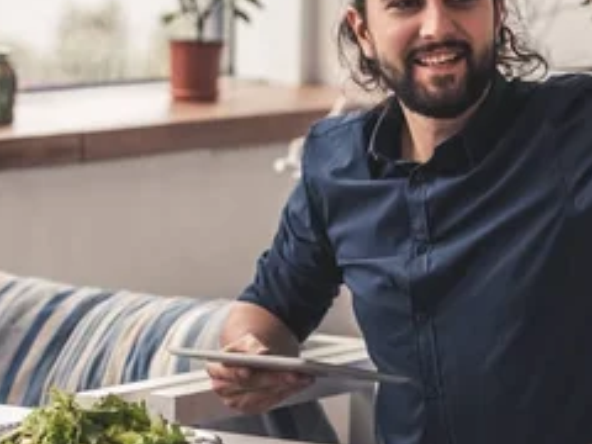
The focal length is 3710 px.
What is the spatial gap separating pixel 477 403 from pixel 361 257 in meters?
0.26

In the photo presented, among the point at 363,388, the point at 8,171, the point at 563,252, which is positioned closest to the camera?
the point at 563,252

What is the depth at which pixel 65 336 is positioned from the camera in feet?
16.1

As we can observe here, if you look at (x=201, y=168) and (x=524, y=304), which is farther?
(x=201, y=168)

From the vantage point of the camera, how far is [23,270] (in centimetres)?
595

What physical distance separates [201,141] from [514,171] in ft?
7.47

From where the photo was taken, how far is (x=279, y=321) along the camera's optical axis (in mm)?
4372

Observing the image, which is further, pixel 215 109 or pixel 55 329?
pixel 215 109

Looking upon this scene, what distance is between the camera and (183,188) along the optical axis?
20.8ft

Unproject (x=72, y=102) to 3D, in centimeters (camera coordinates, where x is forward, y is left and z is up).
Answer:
(655, 39, 21)

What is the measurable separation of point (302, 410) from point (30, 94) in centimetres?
194

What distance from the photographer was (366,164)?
4.24 metres

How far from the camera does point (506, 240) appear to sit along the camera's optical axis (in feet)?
13.2

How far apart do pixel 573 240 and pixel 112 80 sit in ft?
9.59

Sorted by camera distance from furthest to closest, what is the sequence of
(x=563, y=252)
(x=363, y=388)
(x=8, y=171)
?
(x=8, y=171)
(x=363, y=388)
(x=563, y=252)

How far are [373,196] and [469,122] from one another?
0.56 ft

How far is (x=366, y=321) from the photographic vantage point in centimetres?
420

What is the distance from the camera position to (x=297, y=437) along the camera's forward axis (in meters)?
4.72

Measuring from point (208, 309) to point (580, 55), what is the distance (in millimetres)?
1993

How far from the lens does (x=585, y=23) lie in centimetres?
655

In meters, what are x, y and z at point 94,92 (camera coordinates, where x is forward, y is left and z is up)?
(6.74, 0.37, 0.24)

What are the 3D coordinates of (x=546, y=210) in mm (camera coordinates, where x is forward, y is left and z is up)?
(4005, -270, 12)

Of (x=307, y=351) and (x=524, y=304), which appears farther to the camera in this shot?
(x=307, y=351)
